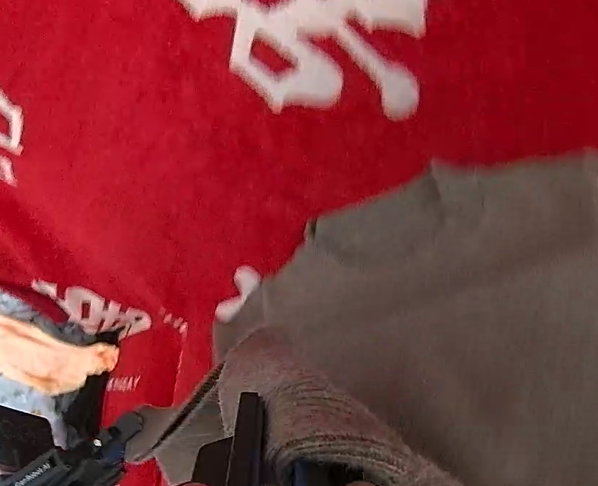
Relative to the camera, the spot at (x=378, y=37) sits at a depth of 21.7 cm.
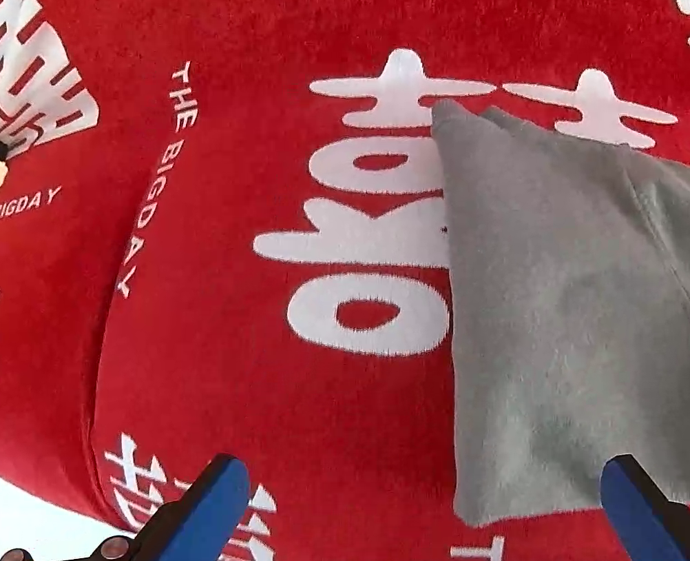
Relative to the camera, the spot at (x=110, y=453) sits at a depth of 35.3 cm.
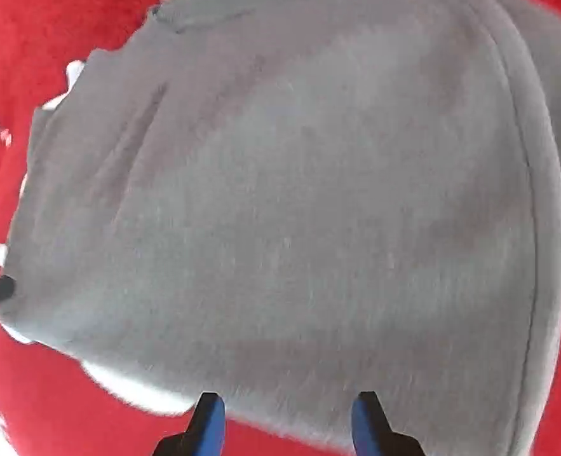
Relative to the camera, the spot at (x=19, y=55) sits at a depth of 35.9 cm.
